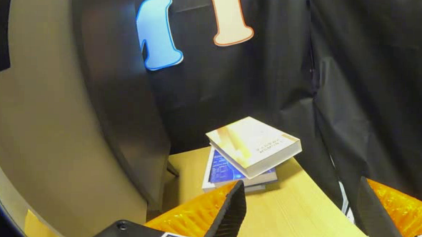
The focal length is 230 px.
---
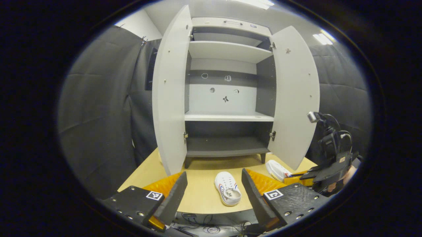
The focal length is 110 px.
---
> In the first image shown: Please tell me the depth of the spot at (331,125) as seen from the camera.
800 mm
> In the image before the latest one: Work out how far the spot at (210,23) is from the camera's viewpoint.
789 mm
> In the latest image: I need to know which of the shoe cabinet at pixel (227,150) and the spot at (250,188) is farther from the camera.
the shoe cabinet at pixel (227,150)
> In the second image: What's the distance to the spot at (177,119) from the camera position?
354 mm
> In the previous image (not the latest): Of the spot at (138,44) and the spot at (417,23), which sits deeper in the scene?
the spot at (138,44)
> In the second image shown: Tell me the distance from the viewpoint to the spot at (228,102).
692 mm
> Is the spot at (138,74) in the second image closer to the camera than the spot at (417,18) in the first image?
no
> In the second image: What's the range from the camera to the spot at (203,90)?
658 mm
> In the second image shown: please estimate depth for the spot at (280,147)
423 mm
